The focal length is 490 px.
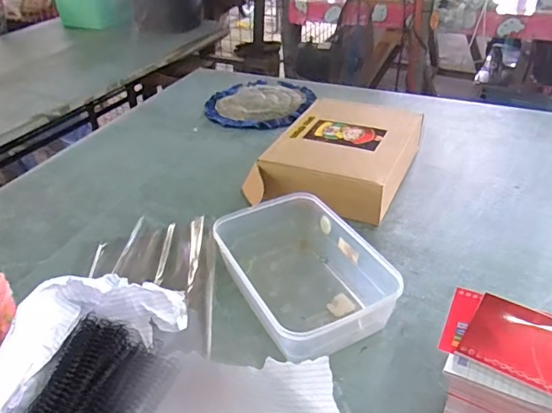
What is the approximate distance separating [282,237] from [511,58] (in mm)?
2122

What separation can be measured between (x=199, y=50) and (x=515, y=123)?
178.5 cm

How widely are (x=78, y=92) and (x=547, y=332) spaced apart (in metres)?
1.941

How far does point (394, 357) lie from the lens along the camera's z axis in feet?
1.793

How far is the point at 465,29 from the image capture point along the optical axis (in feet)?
6.331

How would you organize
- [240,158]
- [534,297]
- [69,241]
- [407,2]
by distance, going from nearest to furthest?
[534,297], [69,241], [240,158], [407,2]

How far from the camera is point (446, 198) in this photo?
2.620ft

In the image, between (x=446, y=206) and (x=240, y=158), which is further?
(x=240, y=158)

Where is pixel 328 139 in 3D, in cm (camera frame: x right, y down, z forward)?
(9.1, -11.5, 84.5)

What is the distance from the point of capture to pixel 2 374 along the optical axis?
43.6 cm

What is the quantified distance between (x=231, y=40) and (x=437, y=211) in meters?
2.043

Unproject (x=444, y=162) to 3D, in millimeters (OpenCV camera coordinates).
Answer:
(304, -80, 890)

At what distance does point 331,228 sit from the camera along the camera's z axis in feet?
2.226

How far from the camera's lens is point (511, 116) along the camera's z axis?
1070mm

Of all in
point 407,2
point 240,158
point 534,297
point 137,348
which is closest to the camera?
point 137,348

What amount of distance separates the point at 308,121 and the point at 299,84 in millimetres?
386

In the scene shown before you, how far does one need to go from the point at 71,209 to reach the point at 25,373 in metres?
0.391

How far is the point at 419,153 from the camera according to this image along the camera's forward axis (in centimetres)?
91.8

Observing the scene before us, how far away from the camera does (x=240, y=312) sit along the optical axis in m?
0.613

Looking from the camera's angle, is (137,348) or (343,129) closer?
(137,348)

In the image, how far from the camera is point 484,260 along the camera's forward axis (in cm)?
68.4

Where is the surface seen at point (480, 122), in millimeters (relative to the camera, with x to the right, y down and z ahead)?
(430, -176, 1034)

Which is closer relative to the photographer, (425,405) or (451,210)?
(425,405)
